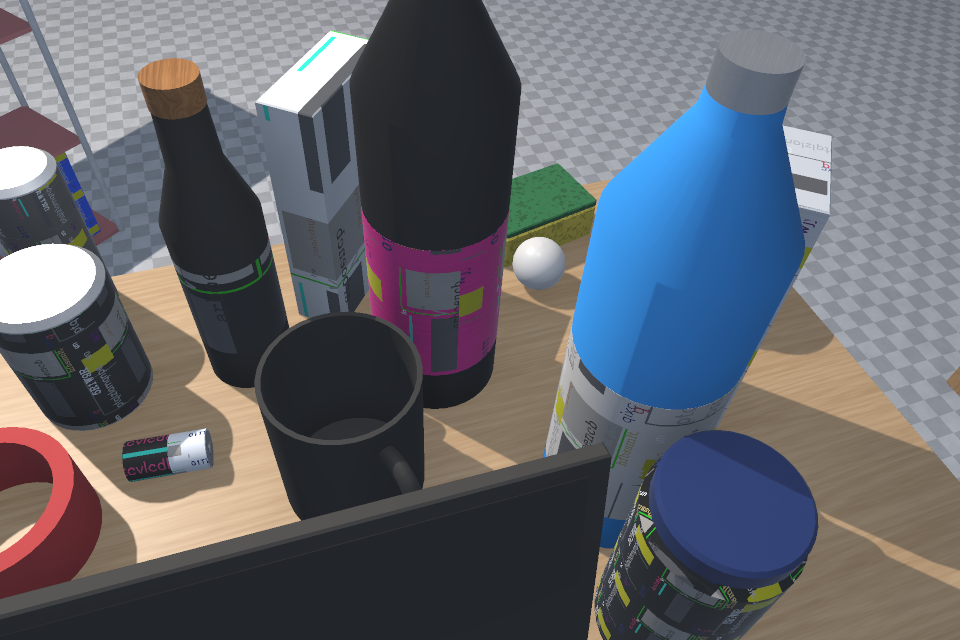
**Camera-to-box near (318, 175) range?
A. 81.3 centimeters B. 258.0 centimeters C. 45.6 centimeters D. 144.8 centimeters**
C

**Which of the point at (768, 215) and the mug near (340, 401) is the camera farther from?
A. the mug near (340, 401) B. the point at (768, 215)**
A

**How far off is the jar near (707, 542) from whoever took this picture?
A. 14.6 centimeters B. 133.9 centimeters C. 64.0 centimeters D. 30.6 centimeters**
D

